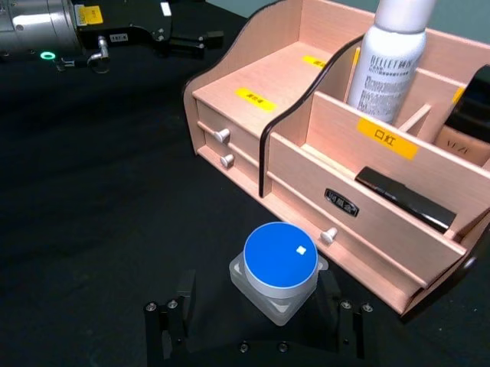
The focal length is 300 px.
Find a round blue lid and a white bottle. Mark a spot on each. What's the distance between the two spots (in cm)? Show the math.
Round blue lid: pixel (279, 252), depth ≈ 22.1 cm
White bottle: pixel (393, 43), depth ≈ 21.0 cm
Offset across the image ≈ 16.9 cm
Depth offset = 22.1 − 21.0 = 1.1 cm
Distance = √(offset across the image² + depth offset²) = √(16.9² + 1.1²) = 16.9 cm
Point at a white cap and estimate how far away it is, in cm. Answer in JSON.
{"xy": [396, 15], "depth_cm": 19.9}
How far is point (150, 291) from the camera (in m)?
0.262
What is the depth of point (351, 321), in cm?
12.9
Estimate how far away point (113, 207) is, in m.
0.323
